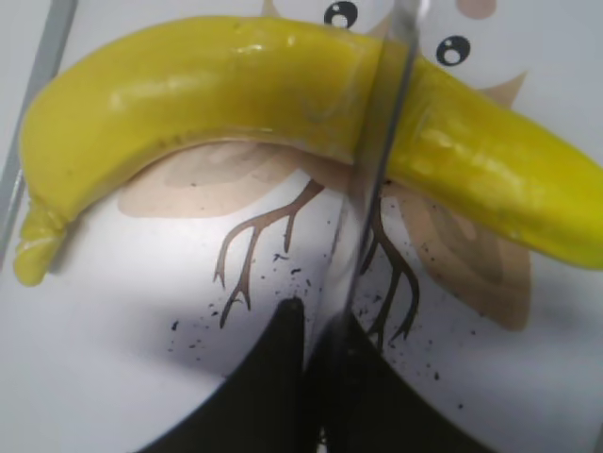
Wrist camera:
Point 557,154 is 28 millimetres above the table.
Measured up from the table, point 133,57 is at 31 millimetres.
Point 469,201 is 25 millimetres above the table.
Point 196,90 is 31 millimetres above the table.
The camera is 143 millimetres above the table.
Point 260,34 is 31 millimetres above the table.
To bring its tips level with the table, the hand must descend 26 millimetres.
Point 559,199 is 29 millimetres above the table.
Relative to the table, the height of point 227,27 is 31 millimetres.
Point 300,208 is 0 millimetres above the table.
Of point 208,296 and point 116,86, point 116,86 is higher.
